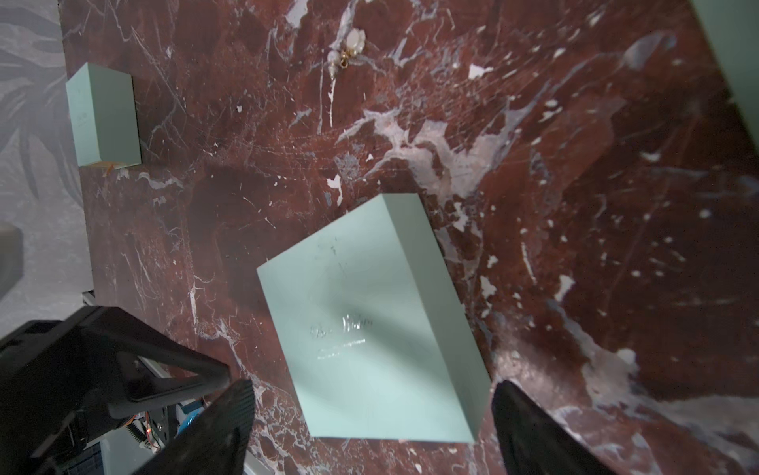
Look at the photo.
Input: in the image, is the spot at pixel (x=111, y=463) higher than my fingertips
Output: No
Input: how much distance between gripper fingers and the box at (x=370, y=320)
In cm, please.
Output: Approximately 2.6 centimetres
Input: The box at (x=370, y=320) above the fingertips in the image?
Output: Yes
